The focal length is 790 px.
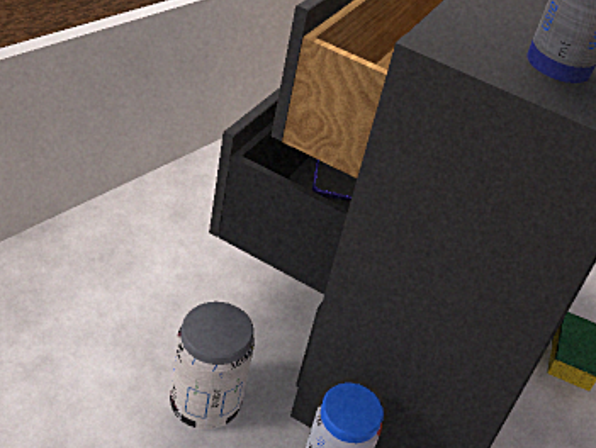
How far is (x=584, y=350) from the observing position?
41.75 inches

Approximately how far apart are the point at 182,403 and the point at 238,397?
0.202 feet

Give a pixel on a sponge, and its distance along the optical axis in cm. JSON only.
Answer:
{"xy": [578, 352], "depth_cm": 105.6}

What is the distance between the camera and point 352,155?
73.6 cm

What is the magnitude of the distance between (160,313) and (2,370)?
0.19m

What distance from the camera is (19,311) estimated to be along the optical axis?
100.6 centimetres

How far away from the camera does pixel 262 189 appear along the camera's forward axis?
2.686 feet

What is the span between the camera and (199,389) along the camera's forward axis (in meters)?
0.87

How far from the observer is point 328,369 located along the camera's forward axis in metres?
0.88

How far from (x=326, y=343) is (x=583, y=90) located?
15.28 inches

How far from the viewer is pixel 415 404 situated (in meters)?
0.84

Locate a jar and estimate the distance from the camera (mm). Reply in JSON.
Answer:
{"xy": [338, 447], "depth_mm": 788}

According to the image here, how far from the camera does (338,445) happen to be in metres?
0.79

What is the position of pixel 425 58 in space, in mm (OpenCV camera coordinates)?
(100, -130, 609)

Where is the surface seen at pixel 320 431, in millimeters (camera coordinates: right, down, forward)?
(23, 204, 798)

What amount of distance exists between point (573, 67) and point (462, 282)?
0.22m
